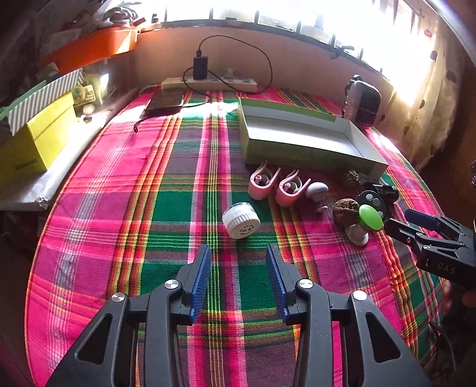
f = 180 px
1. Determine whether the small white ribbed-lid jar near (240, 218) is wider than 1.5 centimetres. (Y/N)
Y
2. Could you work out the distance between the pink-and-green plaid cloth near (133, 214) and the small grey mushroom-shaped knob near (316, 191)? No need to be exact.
18 centimetres
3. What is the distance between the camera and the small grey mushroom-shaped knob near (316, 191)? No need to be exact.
17 centimetres
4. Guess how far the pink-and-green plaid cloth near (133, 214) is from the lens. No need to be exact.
15 centimetres
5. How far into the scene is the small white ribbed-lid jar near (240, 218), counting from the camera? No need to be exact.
13 centimetres
